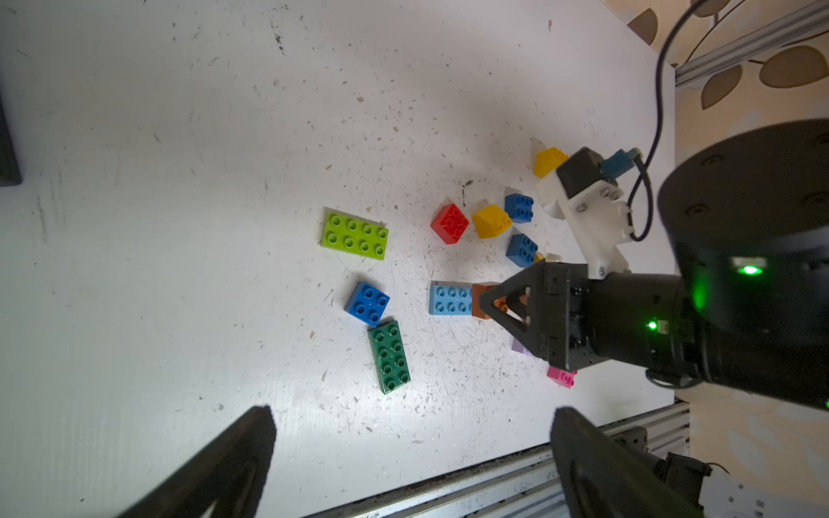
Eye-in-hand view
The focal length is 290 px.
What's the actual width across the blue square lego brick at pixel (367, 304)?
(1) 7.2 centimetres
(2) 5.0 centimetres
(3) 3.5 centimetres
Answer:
(3)
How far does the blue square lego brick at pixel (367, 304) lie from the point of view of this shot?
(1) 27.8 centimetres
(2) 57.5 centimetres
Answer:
(1)
